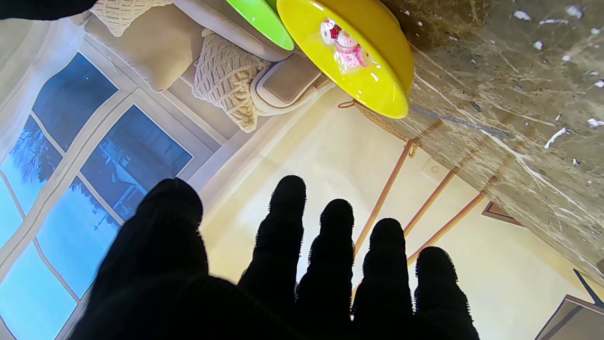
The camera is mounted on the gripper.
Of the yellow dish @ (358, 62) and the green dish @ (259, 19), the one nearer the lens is the yellow dish.
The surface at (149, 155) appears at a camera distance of 58.5 cm.
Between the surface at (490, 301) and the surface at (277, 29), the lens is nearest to the surface at (277, 29).
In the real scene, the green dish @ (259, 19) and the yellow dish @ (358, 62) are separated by 16.5 cm, point to point.
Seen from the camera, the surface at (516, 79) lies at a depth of 16.8 cm.
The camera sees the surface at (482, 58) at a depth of 17.5 cm.
